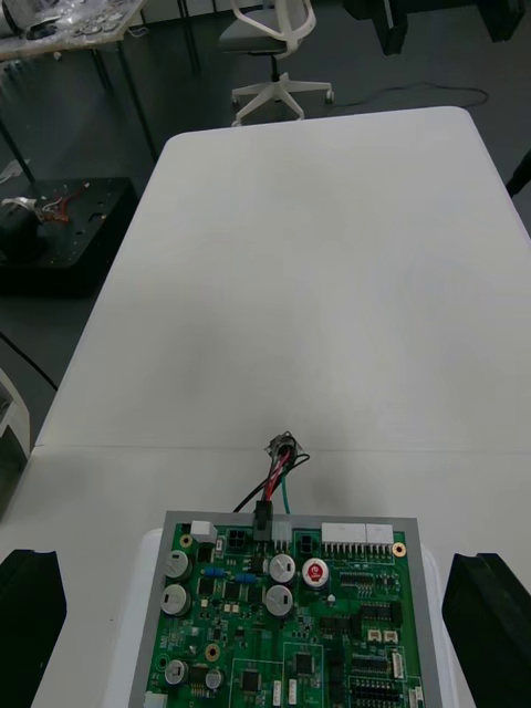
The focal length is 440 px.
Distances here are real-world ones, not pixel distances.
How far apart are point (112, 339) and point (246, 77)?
10.282 feet

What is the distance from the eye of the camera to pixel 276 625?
287 mm

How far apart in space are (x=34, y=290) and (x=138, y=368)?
1.49 metres

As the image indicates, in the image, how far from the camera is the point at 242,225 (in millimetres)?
827

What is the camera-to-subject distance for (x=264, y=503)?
0.32 metres

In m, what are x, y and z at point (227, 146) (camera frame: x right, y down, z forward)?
(-0.076, -0.499, 1.034)

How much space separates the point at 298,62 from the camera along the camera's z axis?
3.27m

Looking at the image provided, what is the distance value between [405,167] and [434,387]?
1.758 feet

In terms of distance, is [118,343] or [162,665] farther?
[118,343]

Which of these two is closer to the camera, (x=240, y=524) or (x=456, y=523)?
(x=240, y=524)

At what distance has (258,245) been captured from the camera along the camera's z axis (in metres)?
0.78

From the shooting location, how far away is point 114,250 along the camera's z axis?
1.96 m

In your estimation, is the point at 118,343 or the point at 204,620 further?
the point at 118,343

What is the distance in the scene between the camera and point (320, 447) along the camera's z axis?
523 millimetres

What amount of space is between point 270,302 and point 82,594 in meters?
0.46

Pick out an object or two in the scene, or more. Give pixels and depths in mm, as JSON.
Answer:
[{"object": "board", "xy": [288, 631], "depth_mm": 285}, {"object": "plug", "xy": [263, 520], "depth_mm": 318}]

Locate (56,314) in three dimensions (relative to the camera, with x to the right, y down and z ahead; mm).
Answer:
(-855, -171, 1830)

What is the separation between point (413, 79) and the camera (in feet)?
9.35
